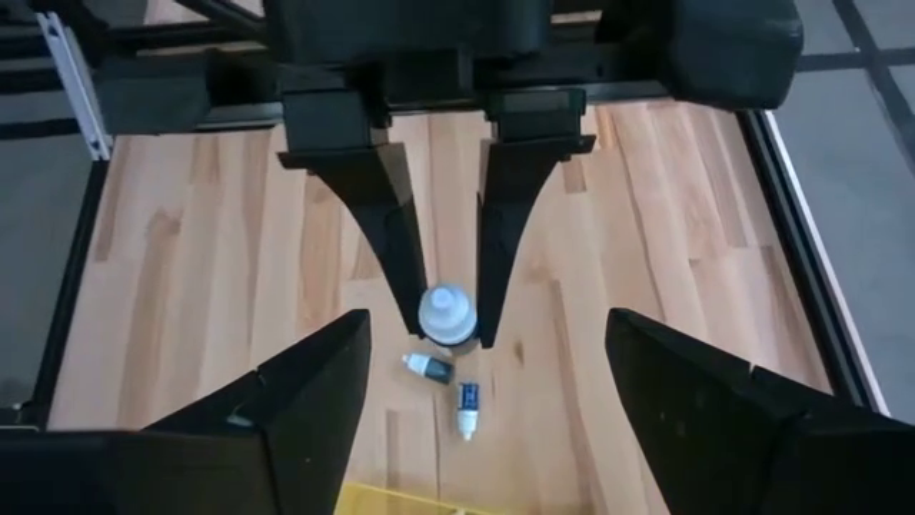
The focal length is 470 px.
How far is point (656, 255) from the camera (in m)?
0.47
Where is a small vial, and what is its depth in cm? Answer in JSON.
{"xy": [468, 398], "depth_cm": 40.9}
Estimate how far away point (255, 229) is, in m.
0.50
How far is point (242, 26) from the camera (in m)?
0.51
